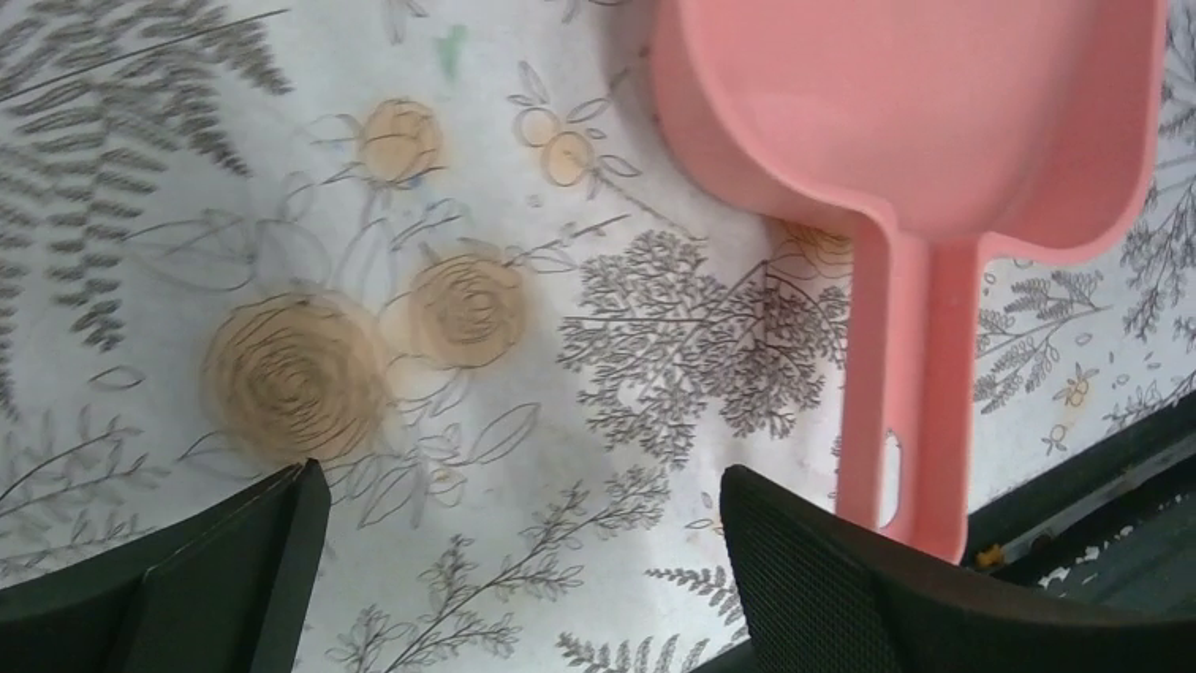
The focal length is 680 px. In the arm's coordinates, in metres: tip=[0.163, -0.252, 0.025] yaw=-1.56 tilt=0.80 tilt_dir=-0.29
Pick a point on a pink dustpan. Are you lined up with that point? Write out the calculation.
Pink dustpan: pixel (923, 125)
Spot straight below the gripper: (499, 457)
Error right in the image ≈ 0.119 m
Error up in the image ≈ 0.087 m
Image right, in the arm's axes = (cos(yaw), sin(yaw)) = (cos(-1.56), sin(-1.56)) = (0.011, -1.000)
Image up, in the arm's axes = (-sin(yaw), cos(yaw)) = (1.000, 0.011)
Move = error right × image right + error up × image up = 0.119 × (0.011, -1.000) + 0.087 × (1.000, 0.011) = (0.088, -0.118) m
New position = tip + move = (0.163, -0.252) + (0.088, -0.118) = (0.251, -0.370) m
Distance to move = √(0.088² + (-0.118)²) = 0.147 m
Lined up (within 0.02 m)? 0.147 ≥ 0.02, so no
